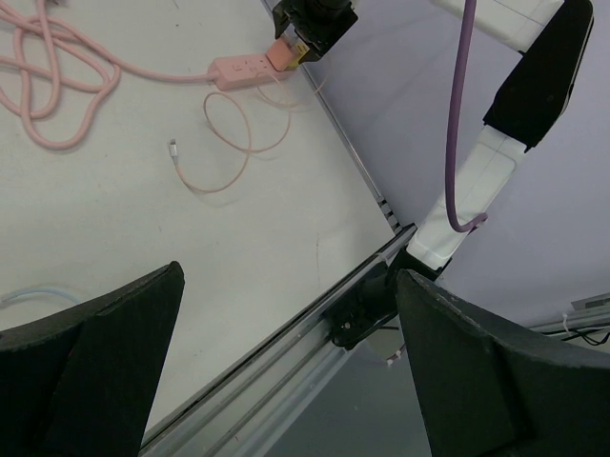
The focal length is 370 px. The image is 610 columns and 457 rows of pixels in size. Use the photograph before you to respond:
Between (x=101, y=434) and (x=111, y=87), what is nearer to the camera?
(x=101, y=434)

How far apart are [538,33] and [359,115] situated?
19.20 inches

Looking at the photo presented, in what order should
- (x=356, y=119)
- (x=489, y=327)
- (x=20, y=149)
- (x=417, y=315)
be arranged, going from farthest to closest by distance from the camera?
(x=356, y=119) → (x=20, y=149) → (x=417, y=315) → (x=489, y=327)

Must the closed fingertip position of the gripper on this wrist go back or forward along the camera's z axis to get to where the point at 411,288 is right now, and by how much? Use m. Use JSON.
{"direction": "back", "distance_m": 0.021}

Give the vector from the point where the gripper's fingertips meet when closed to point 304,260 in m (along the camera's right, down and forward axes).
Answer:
(0.007, 0.028, 0.427)

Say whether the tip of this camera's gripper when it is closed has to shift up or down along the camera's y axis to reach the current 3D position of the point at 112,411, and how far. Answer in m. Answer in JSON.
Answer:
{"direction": "down", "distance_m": 0.030}

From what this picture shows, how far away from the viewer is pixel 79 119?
0.422 m

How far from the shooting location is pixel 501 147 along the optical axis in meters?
0.406

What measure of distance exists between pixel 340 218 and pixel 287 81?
11.62 inches

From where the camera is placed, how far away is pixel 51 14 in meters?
0.450

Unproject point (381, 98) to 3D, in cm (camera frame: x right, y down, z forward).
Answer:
(16.5, -28.0, 78.5)

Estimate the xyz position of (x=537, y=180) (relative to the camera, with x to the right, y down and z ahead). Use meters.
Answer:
(0.421, -0.091, 0.666)

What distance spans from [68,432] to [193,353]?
0.348 m

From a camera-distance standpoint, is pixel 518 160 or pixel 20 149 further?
pixel 518 160

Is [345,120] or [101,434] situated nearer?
[101,434]

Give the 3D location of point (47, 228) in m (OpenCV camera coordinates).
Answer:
(-0.250, -0.003, 0.360)

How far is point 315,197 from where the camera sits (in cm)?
65.5

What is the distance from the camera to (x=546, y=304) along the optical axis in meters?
0.730

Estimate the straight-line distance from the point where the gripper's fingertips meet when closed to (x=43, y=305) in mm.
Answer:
300

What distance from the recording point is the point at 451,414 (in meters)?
0.093

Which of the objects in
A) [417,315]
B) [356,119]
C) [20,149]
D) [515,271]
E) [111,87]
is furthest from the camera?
[356,119]

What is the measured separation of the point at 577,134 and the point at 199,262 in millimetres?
630

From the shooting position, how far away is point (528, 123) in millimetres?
380

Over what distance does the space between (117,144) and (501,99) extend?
43.3 centimetres

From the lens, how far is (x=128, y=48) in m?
0.507

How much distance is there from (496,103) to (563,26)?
0.082 meters

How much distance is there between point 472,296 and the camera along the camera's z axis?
0.817 m
